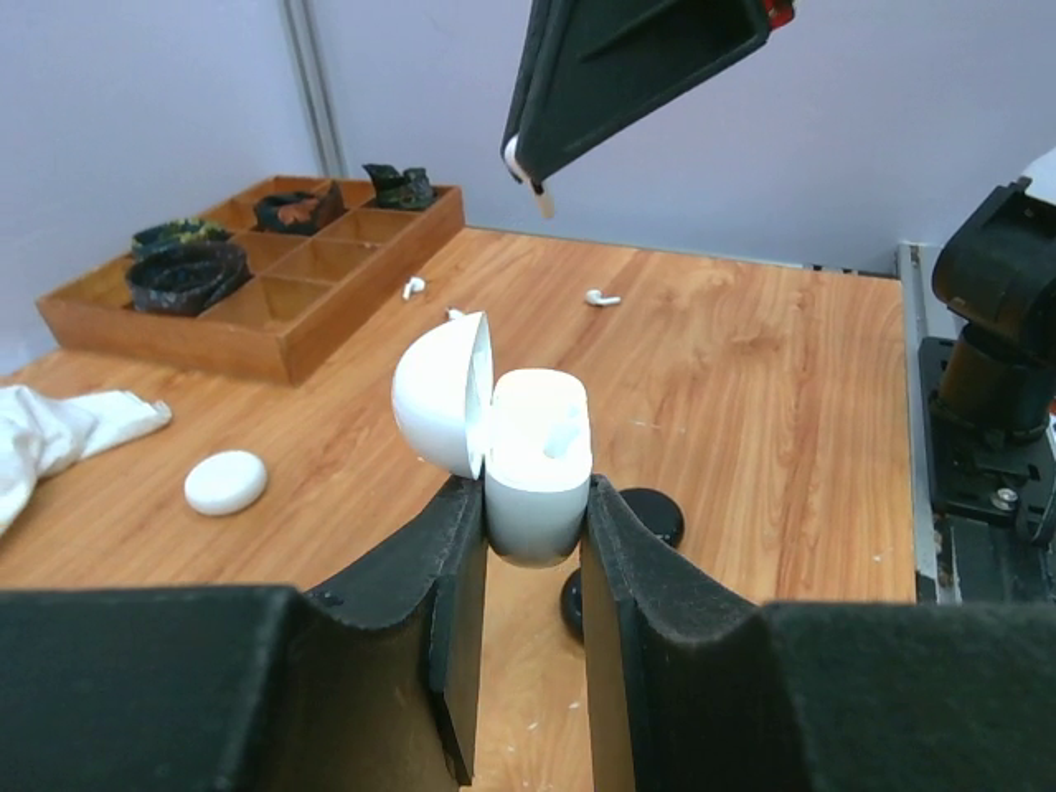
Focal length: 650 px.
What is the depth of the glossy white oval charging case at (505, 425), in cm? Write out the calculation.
Actual span ≈ 4.7 cm
Opposite edges: (429, 332), (581, 519)
Span in the image = √((581 - 429)² + (519 - 332)²) = 241 px
Depth = focal length · actual span / span in the image = 650 · 4.7 / 241 = 12.7 cm
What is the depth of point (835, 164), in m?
0.668
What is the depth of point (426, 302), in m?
0.622
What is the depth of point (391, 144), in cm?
85.5
